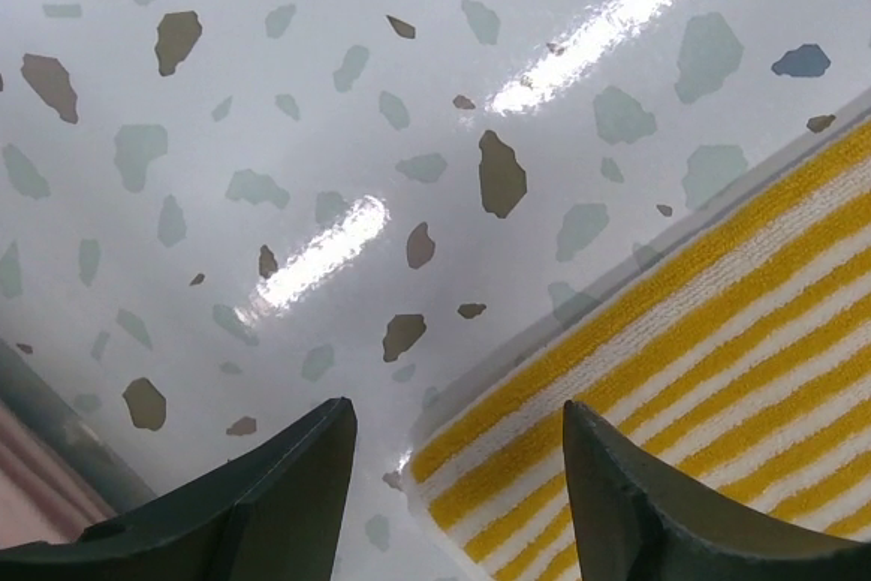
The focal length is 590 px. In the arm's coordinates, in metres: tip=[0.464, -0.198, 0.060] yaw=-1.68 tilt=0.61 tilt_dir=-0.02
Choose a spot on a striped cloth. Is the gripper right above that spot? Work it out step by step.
Striped cloth: pixel (780, 360)
Going straight down, the gripper lands at: (468, 358)
Error right in the image ≈ 0.099 m
Error up in the image ≈ 0.002 m
Image right, in the arm's axes = (cos(yaw), sin(yaw)) = (cos(-1.68), sin(-1.68)) = (-0.109, -0.994)
Image up, in the arm's axes = (-sin(yaw), cos(yaw)) = (0.994, -0.109)
Move = error right * image right + error up * image up = 0.099 * (-0.109, -0.994) + 0.002 * (0.994, -0.109) = (-0.009, -0.099) m
Goal = tip + move = (0.464, -0.198) + (-0.009, -0.099) = (0.455, -0.297) m
Distance to move = sqrt((-0.009)^2 + (-0.099)^2) = 0.099 m
Lined up (within 0.02 m)? 0.099 >= 0.02, so no
